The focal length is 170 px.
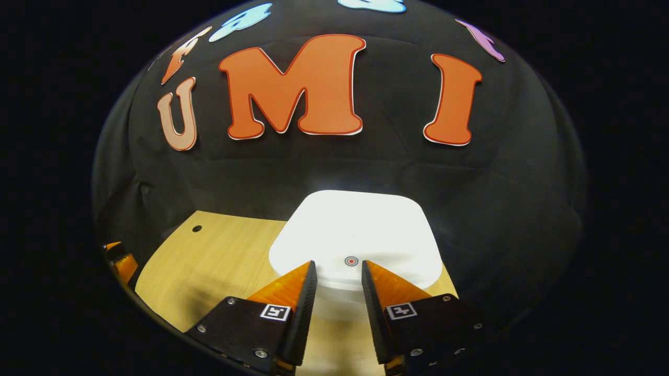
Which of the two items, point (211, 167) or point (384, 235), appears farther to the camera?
point (211, 167)

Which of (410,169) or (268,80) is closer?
(268,80)

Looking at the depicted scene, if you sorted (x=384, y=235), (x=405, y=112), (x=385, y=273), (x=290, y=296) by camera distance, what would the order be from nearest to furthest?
1. (x=290, y=296)
2. (x=385, y=273)
3. (x=384, y=235)
4. (x=405, y=112)

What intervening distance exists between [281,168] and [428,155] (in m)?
0.40

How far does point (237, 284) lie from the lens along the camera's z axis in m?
0.34

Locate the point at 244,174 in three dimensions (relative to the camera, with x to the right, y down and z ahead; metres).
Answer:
(-0.280, -0.062, 0.457)

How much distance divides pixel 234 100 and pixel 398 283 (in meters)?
0.47

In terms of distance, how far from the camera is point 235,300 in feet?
0.21

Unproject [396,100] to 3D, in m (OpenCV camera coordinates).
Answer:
(0.134, -0.230, 0.295)

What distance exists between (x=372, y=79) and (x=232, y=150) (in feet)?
1.36

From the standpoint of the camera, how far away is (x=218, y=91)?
262 mm

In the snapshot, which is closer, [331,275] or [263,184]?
[331,275]

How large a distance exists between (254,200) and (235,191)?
0.266ft

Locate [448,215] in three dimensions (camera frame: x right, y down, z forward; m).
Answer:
(0.417, 0.096, 0.512)

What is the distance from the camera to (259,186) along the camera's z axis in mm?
490

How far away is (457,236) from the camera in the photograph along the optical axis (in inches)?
19.21

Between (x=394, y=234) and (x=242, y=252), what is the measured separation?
48.5 cm

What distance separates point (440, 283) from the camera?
0.33 m

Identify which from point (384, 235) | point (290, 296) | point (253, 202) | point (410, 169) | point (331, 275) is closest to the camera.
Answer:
point (290, 296)

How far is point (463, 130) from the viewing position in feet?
1.02

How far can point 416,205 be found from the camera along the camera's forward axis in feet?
0.88

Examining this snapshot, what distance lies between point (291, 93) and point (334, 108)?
0.333 ft

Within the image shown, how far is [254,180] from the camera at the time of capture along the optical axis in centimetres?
47.4
